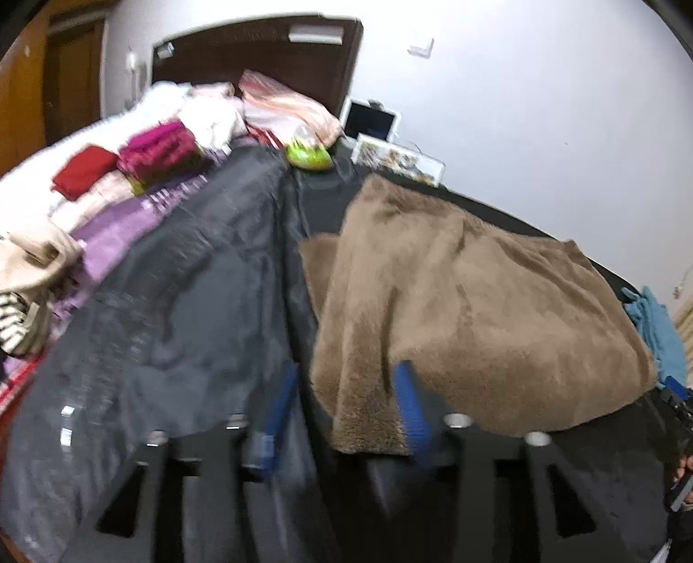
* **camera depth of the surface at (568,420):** 15.3cm
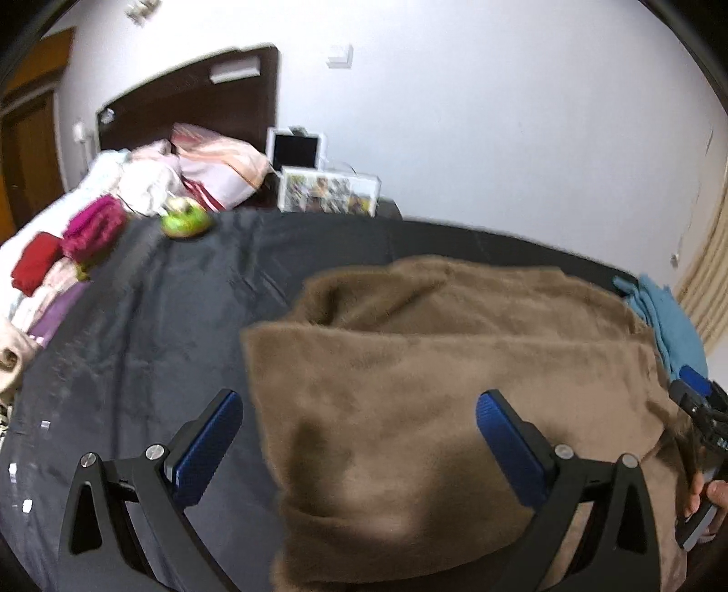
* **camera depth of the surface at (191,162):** 90.7cm
